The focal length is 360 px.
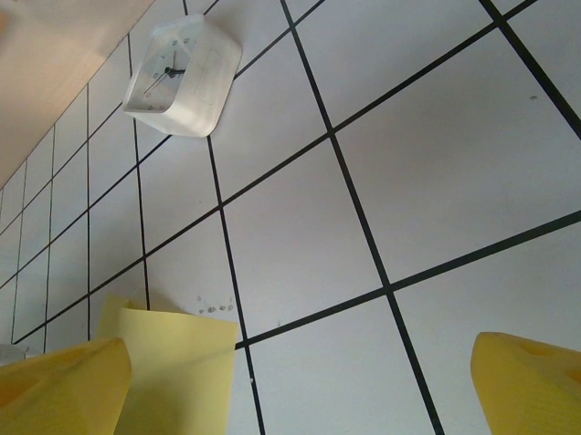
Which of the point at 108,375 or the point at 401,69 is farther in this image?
the point at 401,69

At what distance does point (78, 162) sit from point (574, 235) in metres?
0.494

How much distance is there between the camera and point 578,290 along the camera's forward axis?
13.5cm

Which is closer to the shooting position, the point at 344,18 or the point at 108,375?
the point at 108,375

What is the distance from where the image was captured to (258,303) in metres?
0.227

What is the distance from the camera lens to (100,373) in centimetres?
8.1

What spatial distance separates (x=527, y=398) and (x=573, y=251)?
0.095 metres

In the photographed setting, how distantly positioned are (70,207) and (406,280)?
1.367ft

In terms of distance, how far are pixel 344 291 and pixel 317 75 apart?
0.466 feet

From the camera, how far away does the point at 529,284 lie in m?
0.145

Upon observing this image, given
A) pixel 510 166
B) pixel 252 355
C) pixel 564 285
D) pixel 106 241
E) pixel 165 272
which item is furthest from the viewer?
pixel 106 241

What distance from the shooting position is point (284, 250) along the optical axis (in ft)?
0.735

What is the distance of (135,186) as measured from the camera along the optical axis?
1.152ft

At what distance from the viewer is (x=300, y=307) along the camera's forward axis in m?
0.208

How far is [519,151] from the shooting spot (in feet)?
0.517

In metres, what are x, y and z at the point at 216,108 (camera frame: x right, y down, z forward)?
(-0.058, -0.086, 0.283)

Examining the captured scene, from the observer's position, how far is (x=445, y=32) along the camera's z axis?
19.1 cm

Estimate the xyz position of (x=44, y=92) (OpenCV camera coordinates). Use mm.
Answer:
(-334, -170, 487)

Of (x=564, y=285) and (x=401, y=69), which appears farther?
(x=401, y=69)

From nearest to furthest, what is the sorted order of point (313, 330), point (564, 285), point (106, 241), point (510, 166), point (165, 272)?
point (564, 285), point (510, 166), point (313, 330), point (165, 272), point (106, 241)

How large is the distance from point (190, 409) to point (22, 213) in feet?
1.540

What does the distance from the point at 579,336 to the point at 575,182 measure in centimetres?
6.0

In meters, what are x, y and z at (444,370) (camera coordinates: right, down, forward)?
(0.067, 0.067, 0.156)
